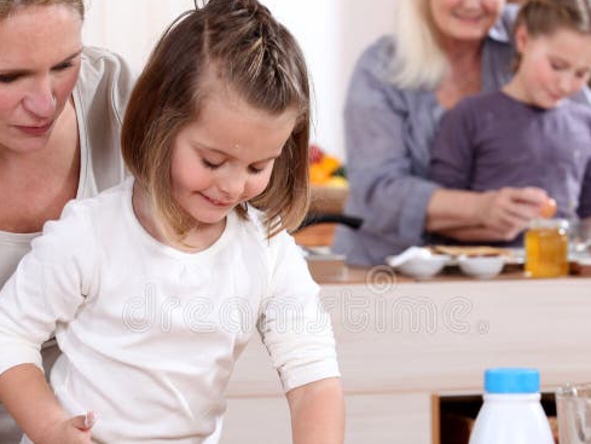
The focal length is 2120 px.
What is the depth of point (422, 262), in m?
4.352
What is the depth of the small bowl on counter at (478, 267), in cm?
435.2
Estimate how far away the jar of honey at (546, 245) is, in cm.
438.3
